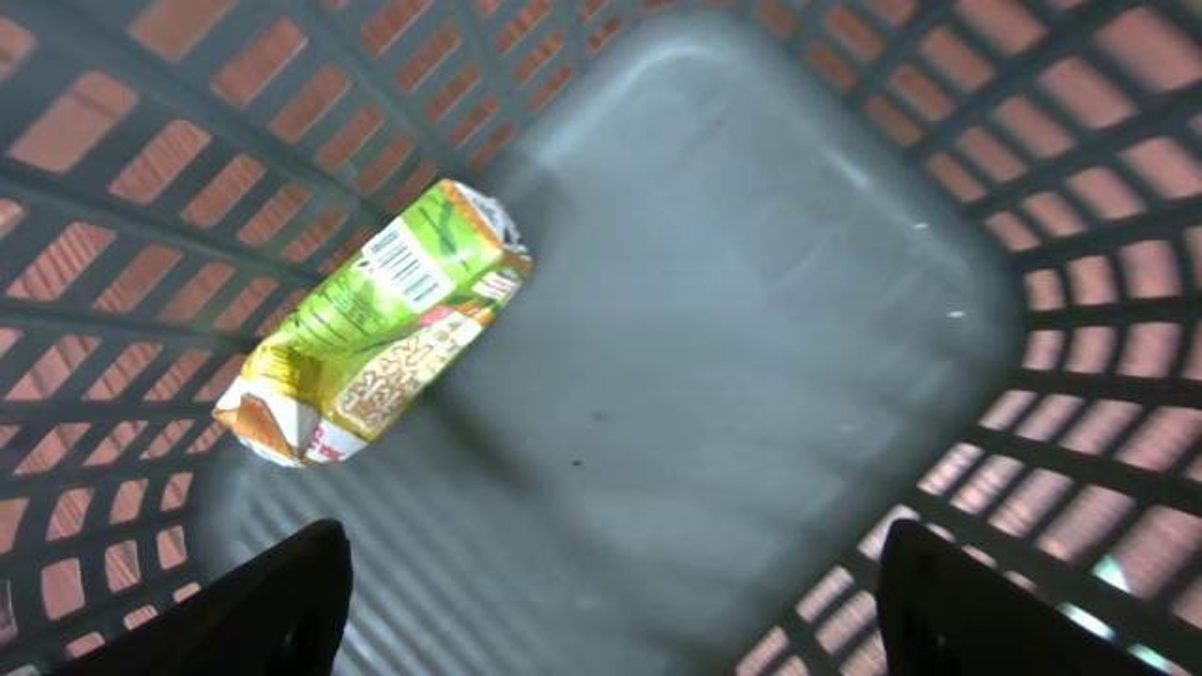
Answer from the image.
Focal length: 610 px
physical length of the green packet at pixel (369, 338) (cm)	14
